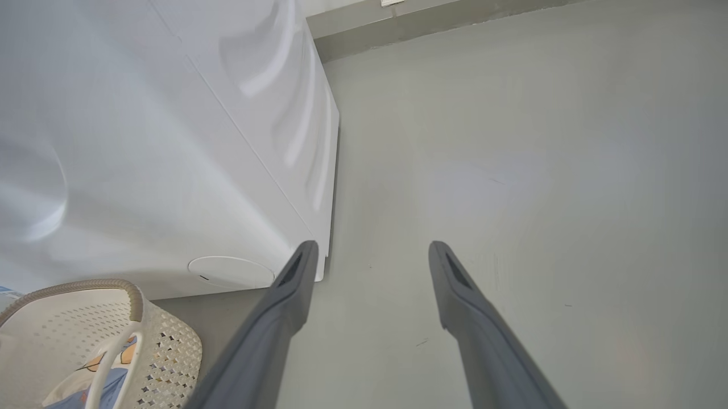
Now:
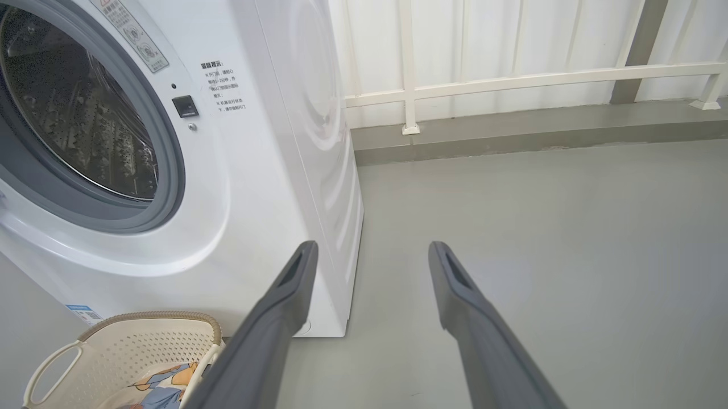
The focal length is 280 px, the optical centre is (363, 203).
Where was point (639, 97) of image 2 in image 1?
out of view
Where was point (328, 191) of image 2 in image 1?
[245, 70]
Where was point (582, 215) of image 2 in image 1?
[633, 80]
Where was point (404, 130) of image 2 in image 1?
[383, 1]
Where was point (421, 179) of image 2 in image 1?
[411, 64]
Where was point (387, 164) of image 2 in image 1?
[365, 53]
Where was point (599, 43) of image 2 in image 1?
out of view
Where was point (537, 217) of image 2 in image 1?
[571, 90]
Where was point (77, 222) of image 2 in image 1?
out of view
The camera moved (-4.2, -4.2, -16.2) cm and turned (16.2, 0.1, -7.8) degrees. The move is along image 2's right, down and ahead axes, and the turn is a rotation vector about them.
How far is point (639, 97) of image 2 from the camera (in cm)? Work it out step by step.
In image 1: out of view, so can't triangulate
Depth by eye ≈ 97.8 cm
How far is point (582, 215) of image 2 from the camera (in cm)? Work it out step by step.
In image 1: (633, 80)
Lens distortion: too large to triangulate
Depth by eye ≈ 65.2 cm
